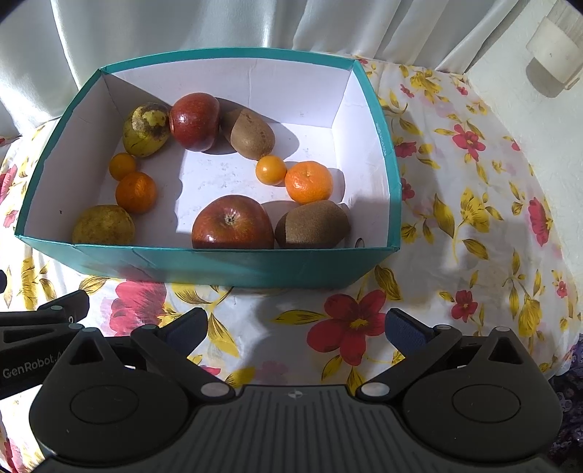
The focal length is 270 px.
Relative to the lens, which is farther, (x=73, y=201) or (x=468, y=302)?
(x=468, y=302)

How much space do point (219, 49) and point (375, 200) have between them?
8.08 inches

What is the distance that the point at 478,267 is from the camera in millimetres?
276

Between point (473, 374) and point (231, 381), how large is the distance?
205 millimetres

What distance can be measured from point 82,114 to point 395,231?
0.307m

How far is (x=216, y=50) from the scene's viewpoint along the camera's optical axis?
205 mm

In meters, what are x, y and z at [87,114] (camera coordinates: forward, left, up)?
(0.198, 0.218, 0.138)

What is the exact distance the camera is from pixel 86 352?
0.064 metres

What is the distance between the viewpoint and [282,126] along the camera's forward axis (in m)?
0.305

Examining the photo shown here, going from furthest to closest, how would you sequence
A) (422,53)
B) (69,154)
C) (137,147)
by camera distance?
(422,53), (137,147), (69,154)

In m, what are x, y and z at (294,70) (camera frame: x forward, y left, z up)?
(0.232, 0.001, 0.176)

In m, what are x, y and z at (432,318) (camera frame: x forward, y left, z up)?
(0.249, -0.143, -0.076)

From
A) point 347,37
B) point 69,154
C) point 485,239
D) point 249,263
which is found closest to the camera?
point 249,263

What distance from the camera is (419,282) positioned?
260mm

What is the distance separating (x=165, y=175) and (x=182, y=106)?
78 millimetres

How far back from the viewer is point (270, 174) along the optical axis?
25.7cm

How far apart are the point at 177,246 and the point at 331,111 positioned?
223mm

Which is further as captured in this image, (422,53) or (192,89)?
(422,53)

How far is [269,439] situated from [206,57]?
0.291 m

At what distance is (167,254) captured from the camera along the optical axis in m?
0.143

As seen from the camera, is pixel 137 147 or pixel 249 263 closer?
pixel 249 263

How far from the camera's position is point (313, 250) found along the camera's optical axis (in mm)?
136

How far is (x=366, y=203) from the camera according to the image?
217 mm
